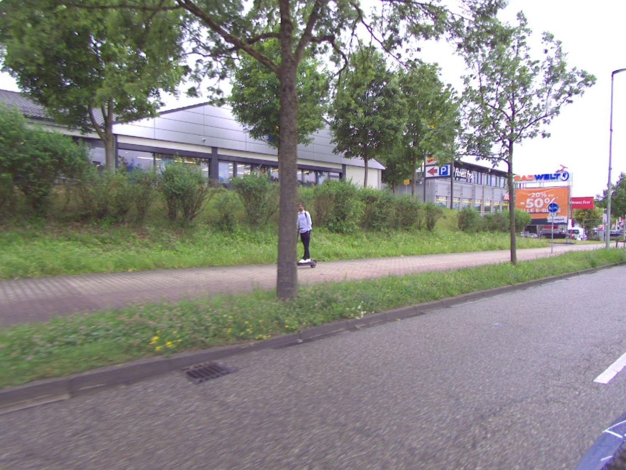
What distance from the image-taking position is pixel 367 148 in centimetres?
2768

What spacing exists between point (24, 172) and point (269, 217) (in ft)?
30.4

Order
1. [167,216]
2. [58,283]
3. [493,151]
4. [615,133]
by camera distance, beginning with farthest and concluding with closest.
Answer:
[615,133]
[167,216]
[493,151]
[58,283]

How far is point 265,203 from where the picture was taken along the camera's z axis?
17.5m

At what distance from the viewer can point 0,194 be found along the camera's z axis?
11.3m

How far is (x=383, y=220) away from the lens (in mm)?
23416

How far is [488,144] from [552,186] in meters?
36.5

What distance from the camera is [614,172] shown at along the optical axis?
78.8 feet

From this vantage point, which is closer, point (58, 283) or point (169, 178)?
point (58, 283)

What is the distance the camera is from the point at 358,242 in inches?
789

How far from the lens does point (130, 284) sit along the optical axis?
8494mm

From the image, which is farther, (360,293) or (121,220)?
(121,220)

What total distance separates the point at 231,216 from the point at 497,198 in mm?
62783

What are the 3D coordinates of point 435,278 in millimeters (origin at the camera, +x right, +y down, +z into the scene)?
(2919, 996, 9784)

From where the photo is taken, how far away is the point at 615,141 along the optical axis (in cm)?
2391

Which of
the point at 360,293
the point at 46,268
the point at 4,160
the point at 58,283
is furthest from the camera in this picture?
the point at 4,160

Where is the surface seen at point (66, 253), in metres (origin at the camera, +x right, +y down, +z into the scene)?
(-6.38, 0.45, 10.13)

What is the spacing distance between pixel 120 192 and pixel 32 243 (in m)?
3.65

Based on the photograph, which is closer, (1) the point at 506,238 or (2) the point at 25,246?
(2) the point at 25,246

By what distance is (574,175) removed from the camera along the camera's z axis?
4231cm

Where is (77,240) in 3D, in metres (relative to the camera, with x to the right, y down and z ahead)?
(-7.22, 0.16, 12.02)

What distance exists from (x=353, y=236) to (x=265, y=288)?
13.5 meters

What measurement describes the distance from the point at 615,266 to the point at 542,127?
950 centimetres
